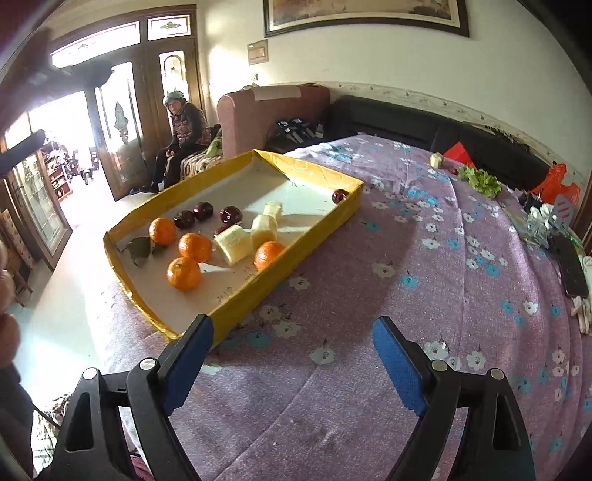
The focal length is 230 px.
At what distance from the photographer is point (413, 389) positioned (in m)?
0.063

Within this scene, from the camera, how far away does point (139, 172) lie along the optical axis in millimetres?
2342

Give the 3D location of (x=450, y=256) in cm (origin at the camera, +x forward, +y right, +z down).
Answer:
(24.5, 20.5, 0.1)

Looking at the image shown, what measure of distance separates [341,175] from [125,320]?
0.339 metres

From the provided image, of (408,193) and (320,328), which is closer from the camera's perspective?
(320,328)

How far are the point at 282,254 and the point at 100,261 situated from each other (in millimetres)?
274

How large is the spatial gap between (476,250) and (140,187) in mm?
3112

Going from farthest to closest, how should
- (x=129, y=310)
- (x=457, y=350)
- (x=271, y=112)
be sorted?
(x=271, y=112) → (x=129, y=310) → (x=457, y=350)

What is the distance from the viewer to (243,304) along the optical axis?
17.8cm

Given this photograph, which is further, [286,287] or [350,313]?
[286,287]

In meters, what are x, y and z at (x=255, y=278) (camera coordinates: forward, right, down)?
(0.179, -0.029, 0.018)

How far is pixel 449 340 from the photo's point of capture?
16.5 cm

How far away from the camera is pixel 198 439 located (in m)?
0.111

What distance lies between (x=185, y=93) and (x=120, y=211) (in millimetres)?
1810

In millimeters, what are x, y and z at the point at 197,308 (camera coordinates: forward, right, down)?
(200, -92, 50)

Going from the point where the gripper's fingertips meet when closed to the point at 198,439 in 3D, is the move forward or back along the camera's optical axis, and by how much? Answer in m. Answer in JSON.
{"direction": "back", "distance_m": 0.018}

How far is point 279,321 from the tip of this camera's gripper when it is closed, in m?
0.068

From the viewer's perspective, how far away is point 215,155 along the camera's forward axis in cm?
161.2

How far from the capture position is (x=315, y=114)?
5.078 feet

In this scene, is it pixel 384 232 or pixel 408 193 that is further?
pixel 408 193

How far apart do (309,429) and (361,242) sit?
21.2cm

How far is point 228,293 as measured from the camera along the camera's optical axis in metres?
0.213

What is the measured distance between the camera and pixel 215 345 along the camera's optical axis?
171 millimetres

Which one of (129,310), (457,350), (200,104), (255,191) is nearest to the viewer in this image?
(457,350)

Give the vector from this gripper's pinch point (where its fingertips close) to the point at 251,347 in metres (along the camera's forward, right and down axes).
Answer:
(0.044, -0.035, 0.039)

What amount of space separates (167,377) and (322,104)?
1982 millimetres

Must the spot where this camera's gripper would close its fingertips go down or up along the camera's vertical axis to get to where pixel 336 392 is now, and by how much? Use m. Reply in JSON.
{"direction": "down", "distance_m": 0.065}
